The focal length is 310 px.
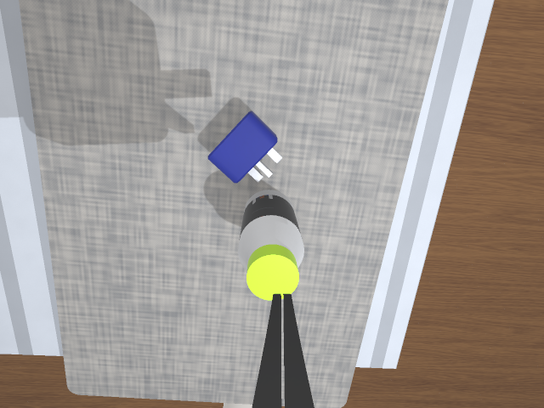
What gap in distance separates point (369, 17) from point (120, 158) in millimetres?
223

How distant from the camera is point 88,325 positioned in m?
0.31

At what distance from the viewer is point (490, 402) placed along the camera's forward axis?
1.45 meters

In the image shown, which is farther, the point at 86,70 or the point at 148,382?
the point at 148,382

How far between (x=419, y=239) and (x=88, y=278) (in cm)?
31.2

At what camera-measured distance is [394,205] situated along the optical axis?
0.907 feet

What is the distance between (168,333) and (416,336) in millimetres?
1307

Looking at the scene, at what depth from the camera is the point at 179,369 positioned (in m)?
0.33

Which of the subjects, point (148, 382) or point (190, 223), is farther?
point (148, 382)

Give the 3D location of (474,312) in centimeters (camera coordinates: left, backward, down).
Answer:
(-84.2, -128.4, 45.0)

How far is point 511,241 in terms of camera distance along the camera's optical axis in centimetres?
118.4

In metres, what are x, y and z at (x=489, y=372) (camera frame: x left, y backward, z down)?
(-0.979, -1.393, 0.760)

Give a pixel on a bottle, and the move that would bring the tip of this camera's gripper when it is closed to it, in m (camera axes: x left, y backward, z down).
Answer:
(270, 245), offset (0.004, -0.069, -0.010)

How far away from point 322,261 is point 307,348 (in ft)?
0.34

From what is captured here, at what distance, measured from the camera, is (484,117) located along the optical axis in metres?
1.03

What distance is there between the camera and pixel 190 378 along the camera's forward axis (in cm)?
33.3

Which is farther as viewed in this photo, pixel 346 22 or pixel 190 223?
pixel 190 223

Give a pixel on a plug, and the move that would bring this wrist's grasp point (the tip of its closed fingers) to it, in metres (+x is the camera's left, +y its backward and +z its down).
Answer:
[246,150], offset (0.022, -0.106, -0.073)

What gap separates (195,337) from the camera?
1.036 ft
